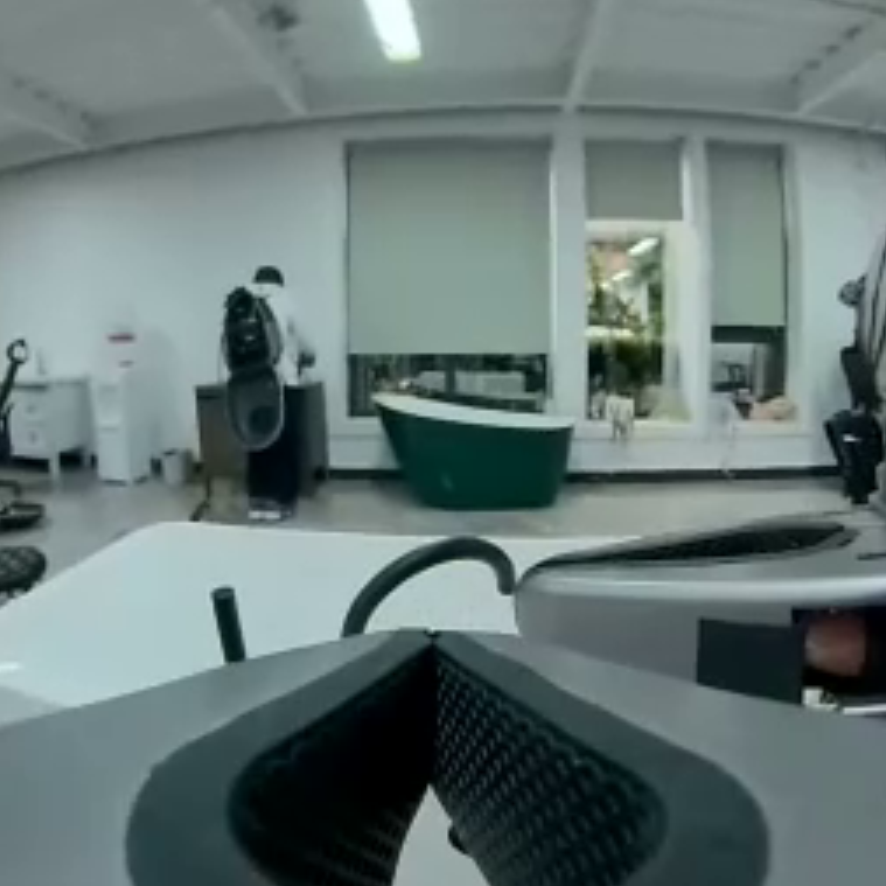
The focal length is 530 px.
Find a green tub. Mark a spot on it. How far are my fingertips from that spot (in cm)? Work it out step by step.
Where the fingertips would meet: at (460, 622), depth: about 11.0 cm
Green tub: at (478, 443), depth: about 312.1 cm
Ahead = object depth - fingertip depth = 312.1 - 11.0 = 301.1 cm
Right of the fingertips: about 31.4 cm
Down from the fingertips: about 33.3 cm
Straight-line distance = sqrt(ahead^2 + right^2 + down^2) = sqrt(301.1^2 + 31.4^2 + 33.3^2) = 304.6 cm
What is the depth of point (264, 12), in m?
2.12
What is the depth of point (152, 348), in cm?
398.8
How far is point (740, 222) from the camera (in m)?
3.63
